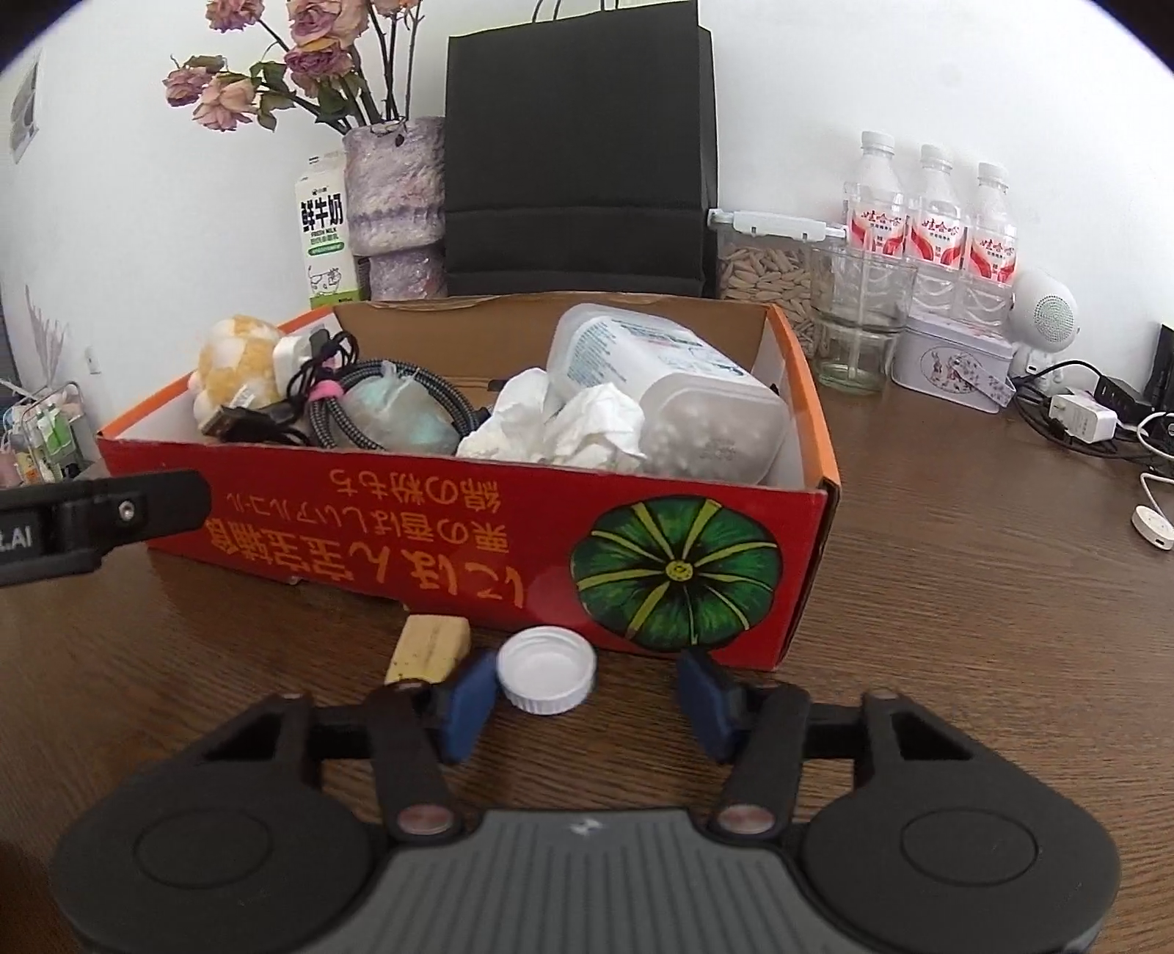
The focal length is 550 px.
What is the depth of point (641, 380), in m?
0.17
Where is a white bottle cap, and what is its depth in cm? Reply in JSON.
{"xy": [544, 664], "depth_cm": 15.8}
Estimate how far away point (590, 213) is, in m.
0.42
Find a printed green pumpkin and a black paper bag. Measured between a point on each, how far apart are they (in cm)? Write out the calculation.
Printed green pumpkin: at (670, 574), depth ≈ 15.1 cm
Black paper bag: at (580, 130), depth ≈ 37.9 cm
Gap in the image plane ≈ 35.8 cm
Depth gap = 37.9 - 15.1 = 22.8 cm
Total distance = √(gap in the image plane² + depth gap²) = √(35.8² + 22.8²) = 42.4 cm
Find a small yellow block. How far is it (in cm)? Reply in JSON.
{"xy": [430, 647], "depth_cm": 16.5}
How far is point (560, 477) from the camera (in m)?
0.14
